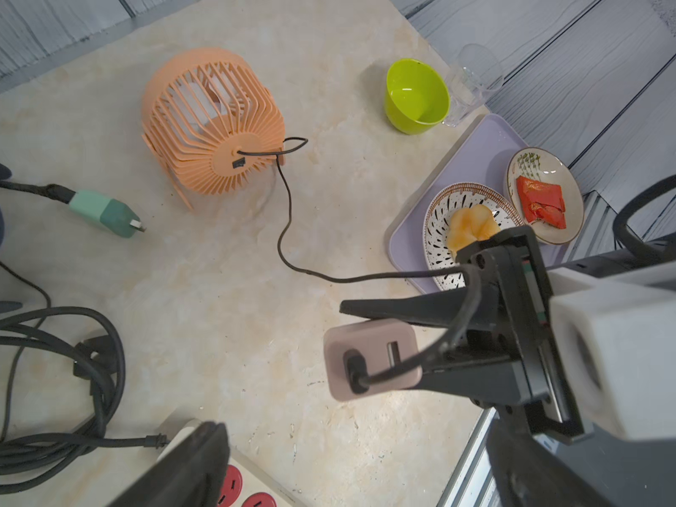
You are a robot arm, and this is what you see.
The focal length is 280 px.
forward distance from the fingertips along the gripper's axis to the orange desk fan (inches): 9.8
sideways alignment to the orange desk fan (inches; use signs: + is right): -5.3
